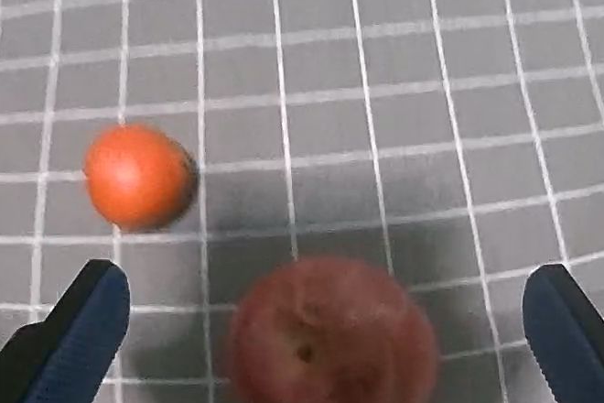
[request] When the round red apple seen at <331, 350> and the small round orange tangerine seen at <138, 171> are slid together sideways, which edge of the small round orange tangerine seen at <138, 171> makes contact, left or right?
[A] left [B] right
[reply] [B] right
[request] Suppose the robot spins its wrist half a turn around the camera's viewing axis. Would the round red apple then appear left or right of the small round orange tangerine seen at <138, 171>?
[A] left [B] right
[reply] [A] left
